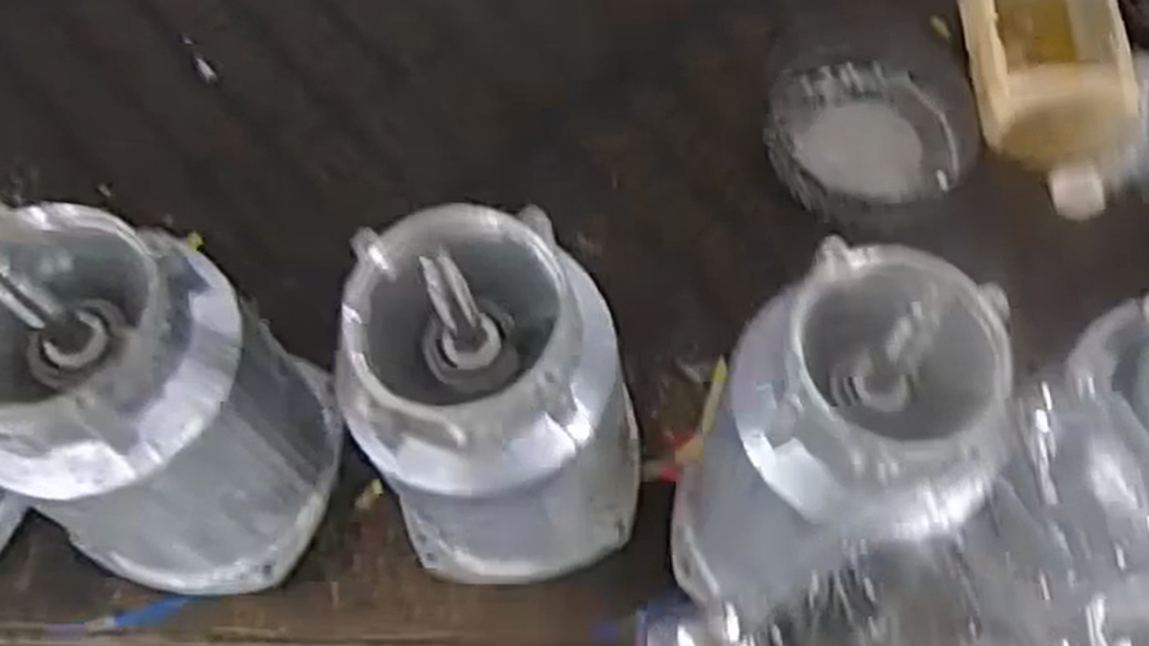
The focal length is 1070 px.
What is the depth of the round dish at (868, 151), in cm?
71.9
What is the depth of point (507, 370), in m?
0.452
